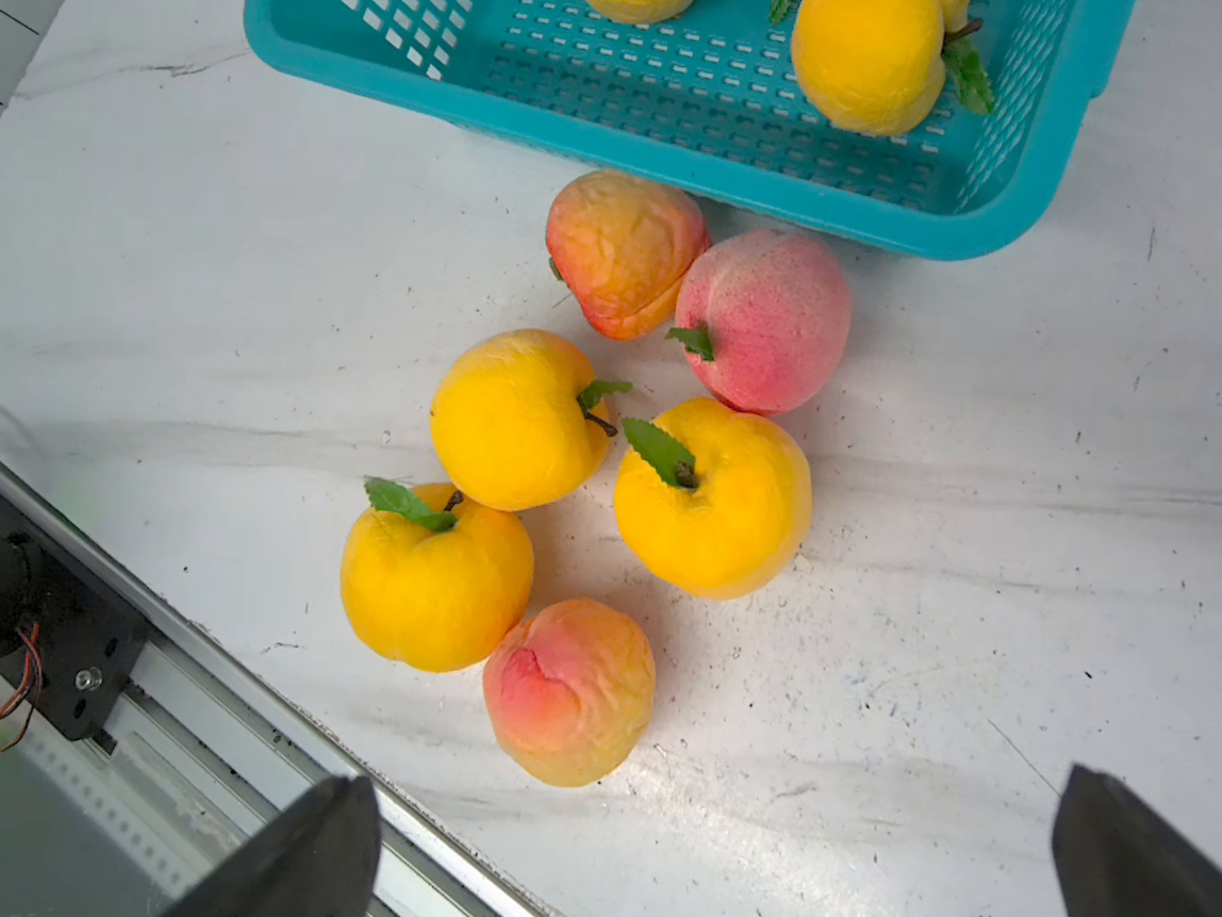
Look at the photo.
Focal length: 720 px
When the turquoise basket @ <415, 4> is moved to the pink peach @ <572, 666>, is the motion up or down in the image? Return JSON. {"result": "down"}
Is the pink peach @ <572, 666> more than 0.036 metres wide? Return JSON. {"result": true}
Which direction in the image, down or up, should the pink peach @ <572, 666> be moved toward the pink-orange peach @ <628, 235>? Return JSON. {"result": "up"}
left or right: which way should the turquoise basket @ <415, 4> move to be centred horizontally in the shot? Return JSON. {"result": "right"}
